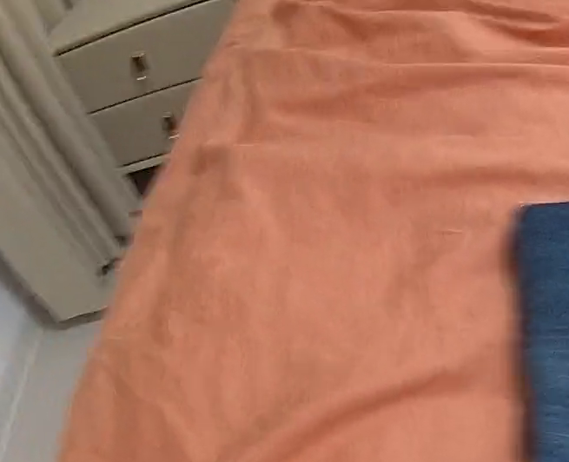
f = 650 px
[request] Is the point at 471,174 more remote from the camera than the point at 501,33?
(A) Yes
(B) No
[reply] B
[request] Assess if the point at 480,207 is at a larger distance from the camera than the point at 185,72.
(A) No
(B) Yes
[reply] A
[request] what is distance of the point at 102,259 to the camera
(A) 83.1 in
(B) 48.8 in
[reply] B
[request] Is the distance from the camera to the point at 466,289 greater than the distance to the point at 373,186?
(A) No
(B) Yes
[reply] A
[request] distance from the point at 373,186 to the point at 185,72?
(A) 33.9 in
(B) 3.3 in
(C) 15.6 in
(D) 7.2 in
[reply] A
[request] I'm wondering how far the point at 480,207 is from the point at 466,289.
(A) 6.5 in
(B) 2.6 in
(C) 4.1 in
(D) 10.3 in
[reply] B
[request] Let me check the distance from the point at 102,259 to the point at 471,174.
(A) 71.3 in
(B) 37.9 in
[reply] B
